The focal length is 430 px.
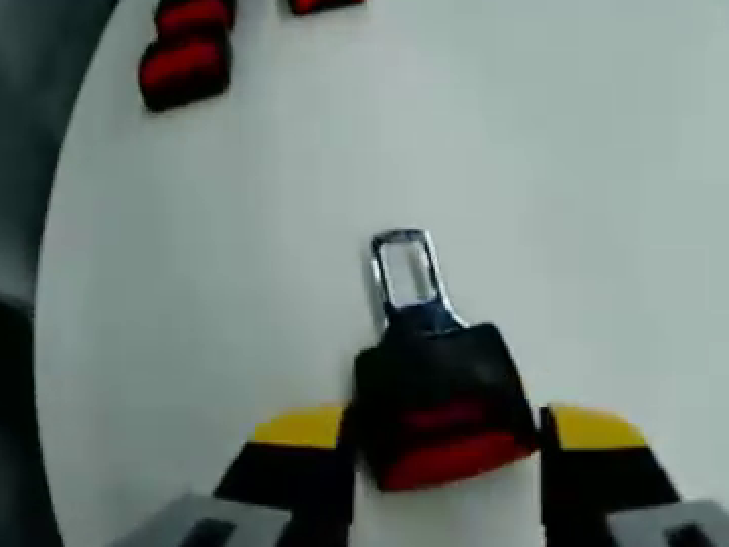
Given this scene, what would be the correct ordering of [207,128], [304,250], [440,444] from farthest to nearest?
[207,128], [304,250], [440,444]

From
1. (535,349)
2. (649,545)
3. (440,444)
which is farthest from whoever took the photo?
(535,349)

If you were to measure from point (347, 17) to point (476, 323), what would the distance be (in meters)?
0.201

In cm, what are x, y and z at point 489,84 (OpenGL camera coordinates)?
(6.4, 10.0, -20.4)

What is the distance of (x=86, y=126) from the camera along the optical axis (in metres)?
0.214

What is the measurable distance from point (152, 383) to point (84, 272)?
0.069 m

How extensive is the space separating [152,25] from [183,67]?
11.6cm

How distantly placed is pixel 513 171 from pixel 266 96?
132 millimetres

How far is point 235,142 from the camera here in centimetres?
19.7

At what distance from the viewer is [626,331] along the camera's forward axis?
14.9cm

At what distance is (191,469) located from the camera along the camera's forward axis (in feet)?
0.467

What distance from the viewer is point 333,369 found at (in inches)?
6.08

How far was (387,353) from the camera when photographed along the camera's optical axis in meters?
0.129

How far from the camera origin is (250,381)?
154 mm

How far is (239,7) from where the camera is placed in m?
0.248

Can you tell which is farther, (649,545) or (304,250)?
(304,250)

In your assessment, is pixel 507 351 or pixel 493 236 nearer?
pixel 507 351

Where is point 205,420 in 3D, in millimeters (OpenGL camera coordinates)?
(-61, -56, -149)

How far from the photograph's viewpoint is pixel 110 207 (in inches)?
7.42

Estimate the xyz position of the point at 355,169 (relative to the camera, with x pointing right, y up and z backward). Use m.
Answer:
(-0.005, 0.046, -0.187)

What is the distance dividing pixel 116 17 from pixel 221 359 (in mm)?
300

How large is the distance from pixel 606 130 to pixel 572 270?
8.8cm

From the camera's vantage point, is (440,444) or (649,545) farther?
(440,444)
